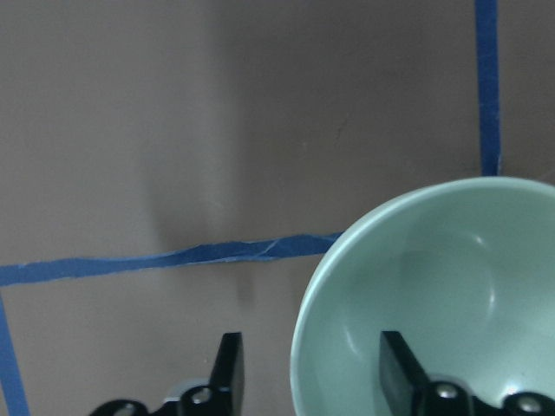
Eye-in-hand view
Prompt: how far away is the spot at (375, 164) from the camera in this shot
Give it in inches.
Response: 7.3 inches

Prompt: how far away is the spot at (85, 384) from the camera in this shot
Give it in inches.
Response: 7.7 inches

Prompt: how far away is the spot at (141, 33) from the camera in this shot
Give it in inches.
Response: 6.7 inches

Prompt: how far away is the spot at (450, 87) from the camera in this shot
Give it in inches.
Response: 7.2 inches

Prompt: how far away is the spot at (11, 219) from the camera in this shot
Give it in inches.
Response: 7.1 inches

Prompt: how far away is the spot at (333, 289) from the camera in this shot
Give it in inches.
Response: 6.7 inches

